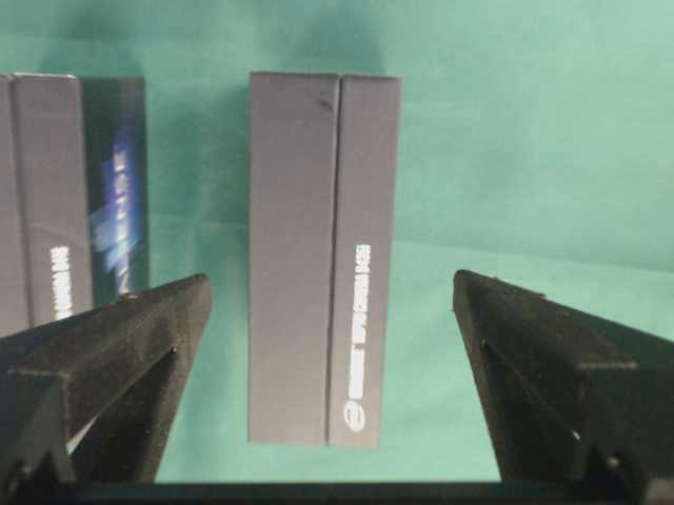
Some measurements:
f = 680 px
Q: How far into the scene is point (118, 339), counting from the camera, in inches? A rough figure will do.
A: 4
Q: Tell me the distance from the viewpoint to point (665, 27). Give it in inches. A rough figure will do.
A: 12
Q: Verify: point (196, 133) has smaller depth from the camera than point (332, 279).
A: Nope.
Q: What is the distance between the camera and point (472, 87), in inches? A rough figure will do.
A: 13
